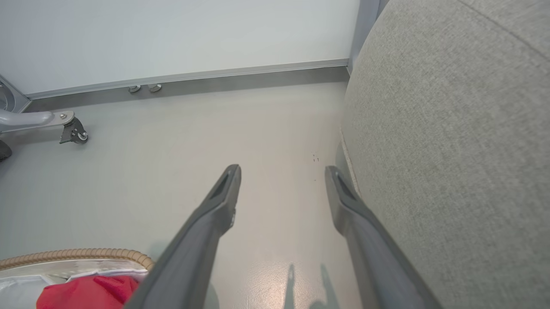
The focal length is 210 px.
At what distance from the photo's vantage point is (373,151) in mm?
220

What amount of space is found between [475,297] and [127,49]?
678mm

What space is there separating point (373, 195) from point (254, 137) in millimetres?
325

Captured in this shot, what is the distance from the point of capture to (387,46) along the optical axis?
20.0cm

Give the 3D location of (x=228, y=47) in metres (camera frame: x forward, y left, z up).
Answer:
(0.497, 0.110, 0.252)

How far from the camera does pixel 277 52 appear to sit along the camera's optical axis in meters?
0.512

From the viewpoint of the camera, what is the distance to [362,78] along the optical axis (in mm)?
247

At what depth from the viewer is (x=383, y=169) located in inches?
7.91

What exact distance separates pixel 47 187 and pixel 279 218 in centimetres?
55.3

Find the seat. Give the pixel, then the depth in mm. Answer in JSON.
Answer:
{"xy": [451, 150], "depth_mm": 129}

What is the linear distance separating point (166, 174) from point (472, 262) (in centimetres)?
49.8

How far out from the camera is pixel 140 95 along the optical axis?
640 millimetres

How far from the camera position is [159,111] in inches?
23.20

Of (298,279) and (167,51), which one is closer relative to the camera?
(298,279)

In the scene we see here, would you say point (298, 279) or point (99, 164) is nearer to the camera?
point (298, 279)

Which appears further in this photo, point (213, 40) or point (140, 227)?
point (213, 40)

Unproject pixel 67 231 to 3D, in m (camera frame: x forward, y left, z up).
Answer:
(0.409, 0.422, -0.158)

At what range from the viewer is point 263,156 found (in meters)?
0.471
